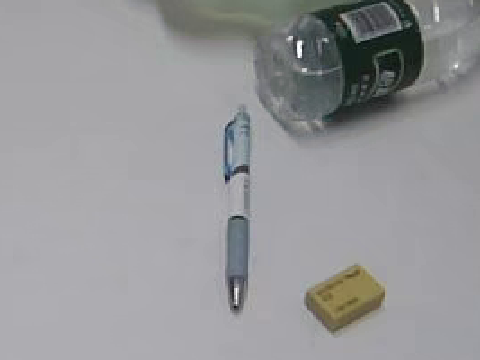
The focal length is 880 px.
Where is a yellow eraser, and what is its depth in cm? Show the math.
Location: (349, 294)
Edges: (315, 314), (375, 281)
Size in the image = √((375 - 315)² + (314 - 281)²) = 68 px
True size ≈ 3.3 cm
Distance from the camera = focal length · true size / size in the image = 880 · 3.3 / 68 = 42.7 cm
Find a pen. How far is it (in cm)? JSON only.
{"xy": [238, 135], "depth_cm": 50.2}
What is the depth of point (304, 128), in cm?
51.7
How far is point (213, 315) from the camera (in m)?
0.426
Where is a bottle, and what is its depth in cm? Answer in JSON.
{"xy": [349, 54], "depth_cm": 48.6}
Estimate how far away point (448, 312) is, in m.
0.426
